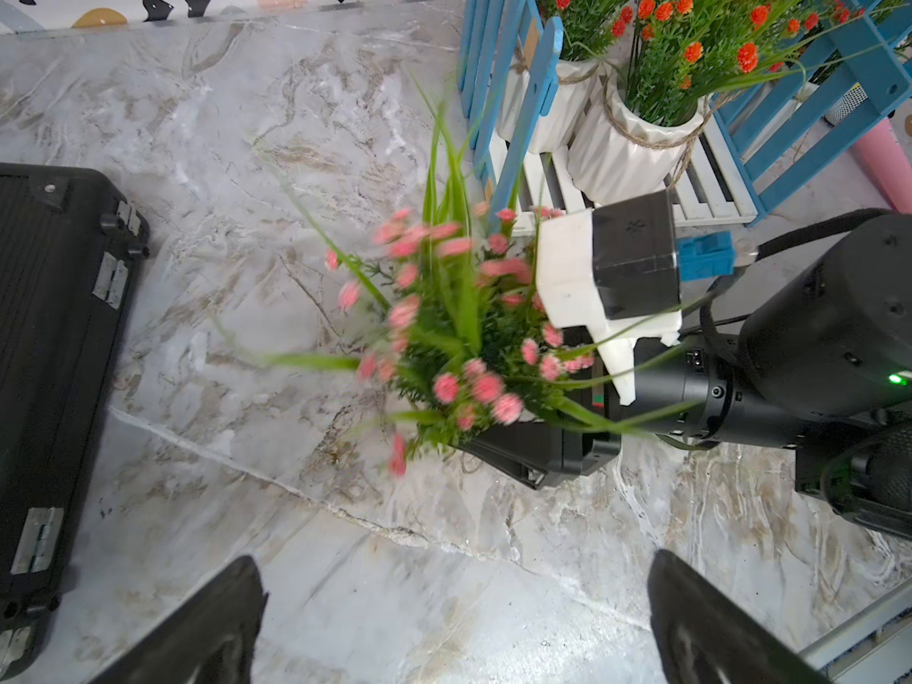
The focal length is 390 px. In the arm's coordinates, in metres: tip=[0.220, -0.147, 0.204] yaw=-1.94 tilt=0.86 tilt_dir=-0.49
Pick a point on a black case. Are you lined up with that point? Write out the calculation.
Black case: at (30, 238)
Going straight down, the gripper lands at: (416, 540)
Gap right in the picture ≈ -0.252 m
Gap up in the picture ≈ 0.166 m
Picture right, in the arm's axes = (cos(yaw), sin(yaw)) = (cos(-1.94), sin(-1.94)) = (-0.361, -0.933)
Picture up, in the arm's axes = (-sin(yaw), cos(yaw)) = (0.933, -0.361)
Move = gap right * picture right + gap up * picture up = -0.252 * (-0.361, -0.933) + 0.166 * (0.933, -0.361) = (0.246, 0.175) m
Goal = tip + move = (0.220, -0.147) + (0.246, 0.175) = (0.466, 0.028) m
Distance to move = sqrt(0.246^2 + 0.175^2) = 0.302 m
Lined up (within 0.02 m)? 0.302 >= 0.02, so no
